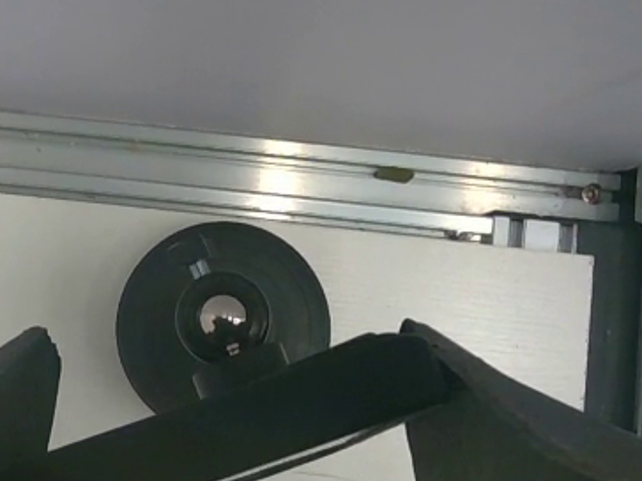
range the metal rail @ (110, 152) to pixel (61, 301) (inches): 3.6
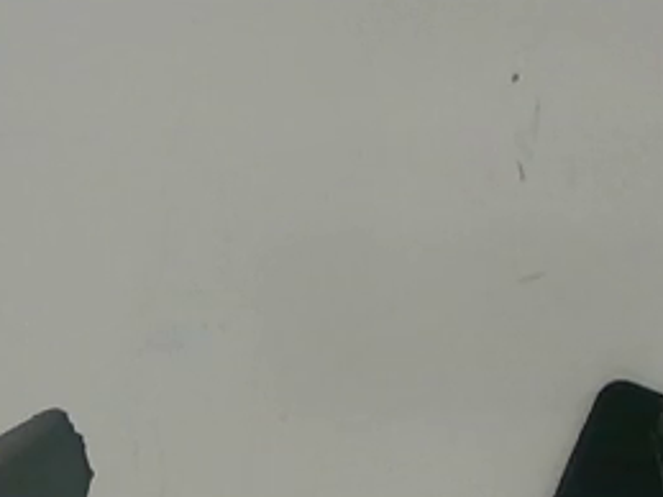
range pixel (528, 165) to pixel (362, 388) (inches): 6.5
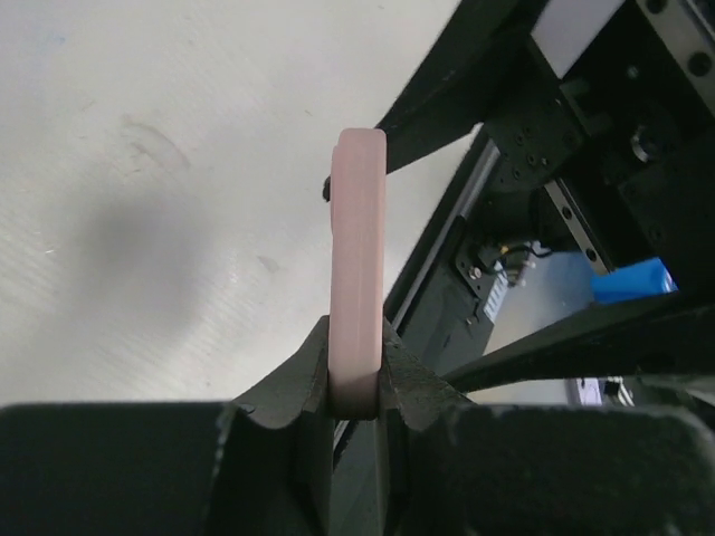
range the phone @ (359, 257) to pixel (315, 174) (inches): 10.8
